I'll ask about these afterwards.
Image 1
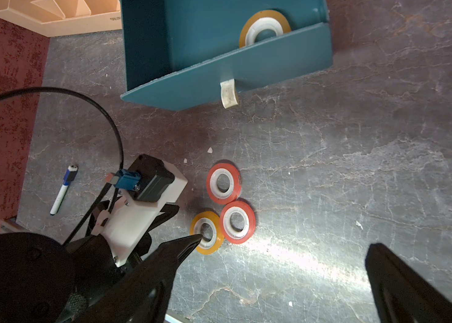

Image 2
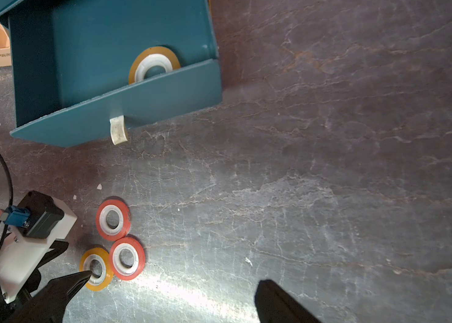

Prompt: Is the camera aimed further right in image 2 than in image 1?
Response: Yes

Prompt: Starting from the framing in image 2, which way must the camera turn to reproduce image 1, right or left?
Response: Left

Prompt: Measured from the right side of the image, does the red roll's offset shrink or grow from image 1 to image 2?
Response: Grow

